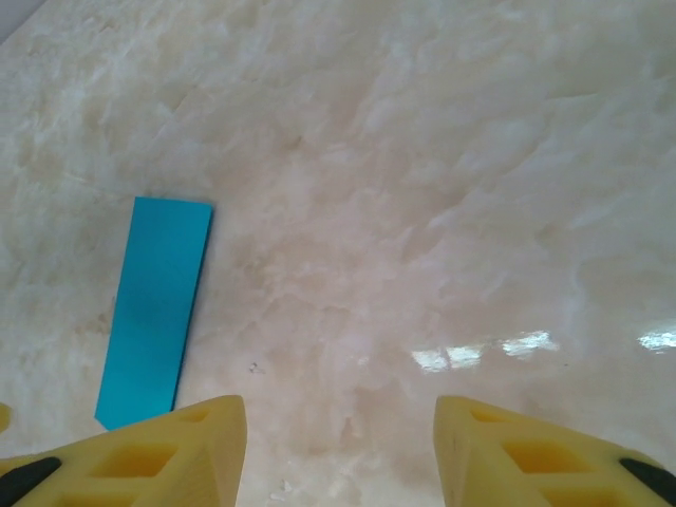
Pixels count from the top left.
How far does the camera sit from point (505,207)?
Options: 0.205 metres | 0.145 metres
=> 0.205 metres
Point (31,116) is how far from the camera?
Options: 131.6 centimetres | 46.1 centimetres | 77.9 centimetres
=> 46.1 centimetres
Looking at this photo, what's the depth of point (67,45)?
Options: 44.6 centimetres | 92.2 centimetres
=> 44.6 centimetres
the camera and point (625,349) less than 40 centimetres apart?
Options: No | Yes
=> Yes
